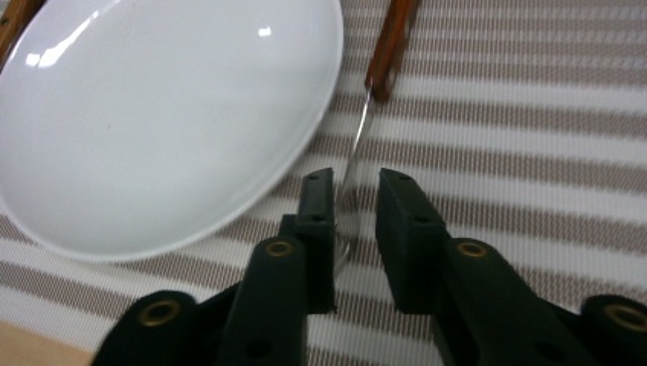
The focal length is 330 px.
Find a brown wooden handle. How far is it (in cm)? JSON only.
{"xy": [385, 66], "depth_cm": 16.0}
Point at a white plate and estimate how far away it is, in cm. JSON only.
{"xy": [167, 93], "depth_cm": 18.4}
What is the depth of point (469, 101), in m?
0.150
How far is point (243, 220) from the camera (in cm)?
15.5
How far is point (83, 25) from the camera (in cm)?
20.8
